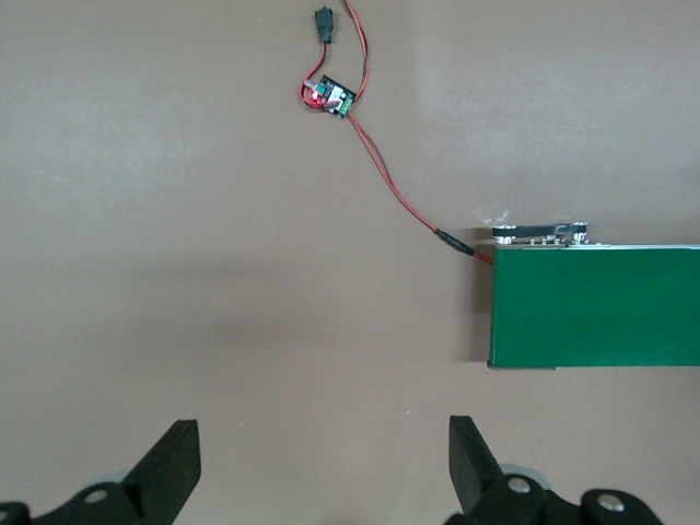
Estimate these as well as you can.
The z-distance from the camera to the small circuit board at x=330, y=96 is 52.9cm.
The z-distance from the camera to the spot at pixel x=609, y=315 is 50.6cm.
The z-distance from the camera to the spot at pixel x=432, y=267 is 57.6cm.
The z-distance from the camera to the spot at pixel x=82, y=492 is 10.4cm.
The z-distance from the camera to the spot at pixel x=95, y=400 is 63.4cm.
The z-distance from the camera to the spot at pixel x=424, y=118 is 53.8cm.
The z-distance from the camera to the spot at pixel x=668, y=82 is 51.8cm.
